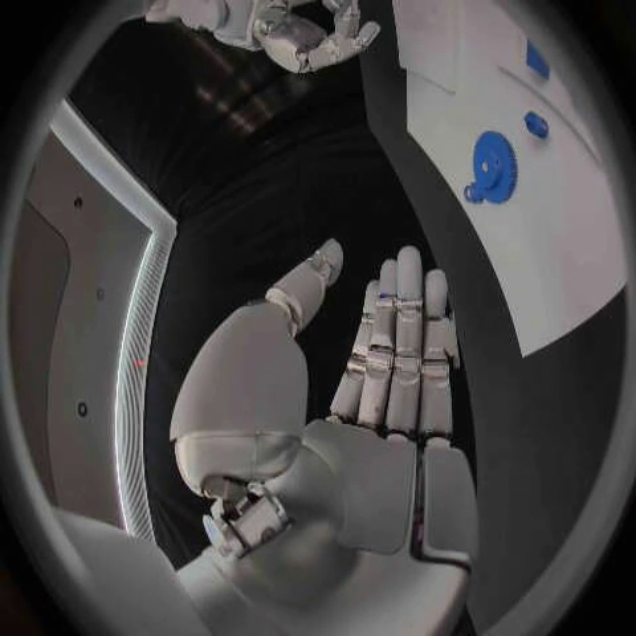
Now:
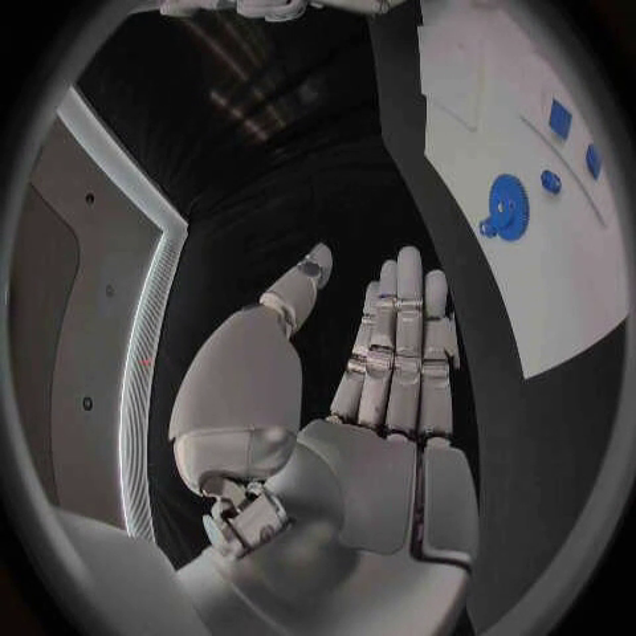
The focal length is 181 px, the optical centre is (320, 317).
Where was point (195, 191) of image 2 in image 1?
[183, 188]
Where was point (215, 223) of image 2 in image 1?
[204, 219]
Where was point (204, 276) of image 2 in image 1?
[195, 273]
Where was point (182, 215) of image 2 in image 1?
[170, 213]
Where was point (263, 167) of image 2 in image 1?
[250, 161]
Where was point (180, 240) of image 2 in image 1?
[170, 239]
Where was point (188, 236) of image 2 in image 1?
[178, 234]
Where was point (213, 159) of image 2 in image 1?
[201, 155]
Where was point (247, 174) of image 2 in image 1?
[235, 168]
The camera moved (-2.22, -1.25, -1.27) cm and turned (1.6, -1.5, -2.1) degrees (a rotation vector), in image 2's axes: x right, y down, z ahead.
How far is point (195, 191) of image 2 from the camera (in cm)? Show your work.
Match in image 1: (183, 188)
Lens distortion: too large to triangulate
Depth by eye ≈ 116.6 cm
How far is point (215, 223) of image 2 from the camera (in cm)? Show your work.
Match in image 1: (204, 219)
Lens distortion: too large to triangulate
Depth by eye ≈ 129.6 cm
